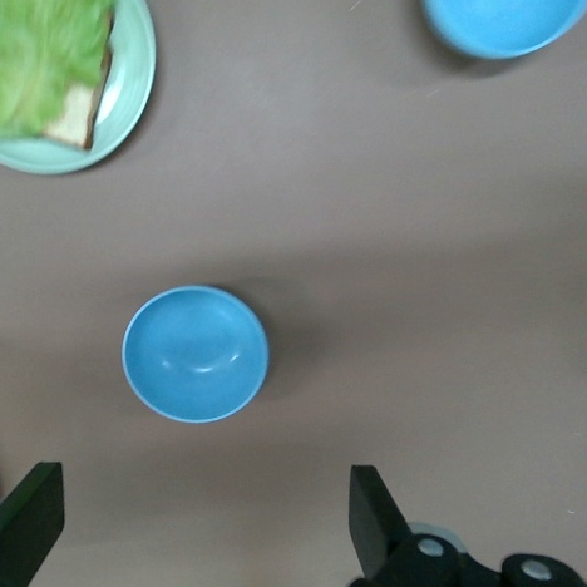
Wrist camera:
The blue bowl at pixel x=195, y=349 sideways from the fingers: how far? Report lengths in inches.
Close to 1.4 inches to the left.
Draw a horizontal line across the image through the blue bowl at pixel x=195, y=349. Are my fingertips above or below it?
The fingertips appear below the blue bowl at pixel x=195, y=349 in the image.
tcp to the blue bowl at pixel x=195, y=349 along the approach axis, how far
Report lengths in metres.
0.326 metres or so.
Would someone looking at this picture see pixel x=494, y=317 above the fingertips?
Yes.
